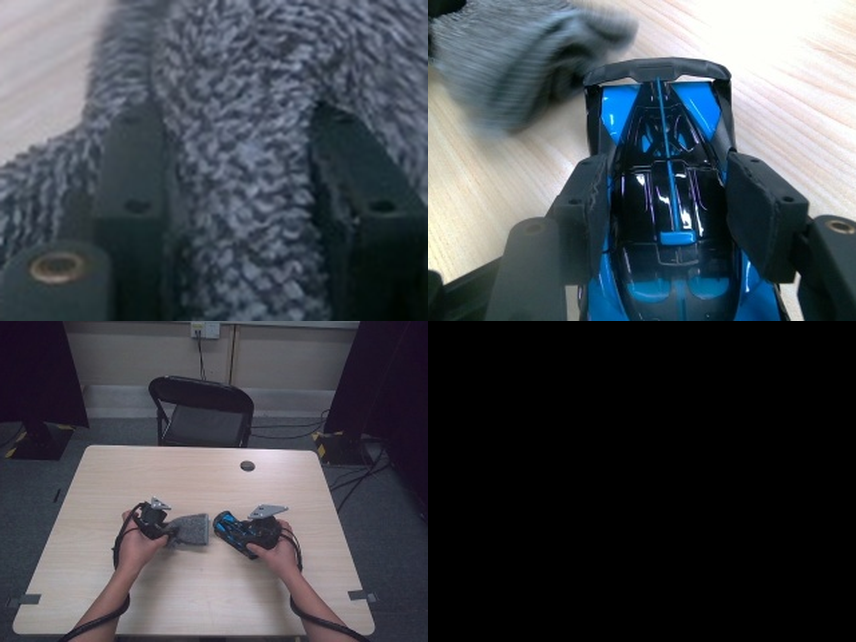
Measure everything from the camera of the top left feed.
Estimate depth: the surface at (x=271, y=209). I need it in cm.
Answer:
8.1
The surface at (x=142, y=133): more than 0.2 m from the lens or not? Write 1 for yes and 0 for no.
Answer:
0
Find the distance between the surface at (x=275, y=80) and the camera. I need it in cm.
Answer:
9.2
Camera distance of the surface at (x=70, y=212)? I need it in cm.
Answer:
8.6
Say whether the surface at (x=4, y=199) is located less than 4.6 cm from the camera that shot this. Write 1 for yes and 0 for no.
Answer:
0
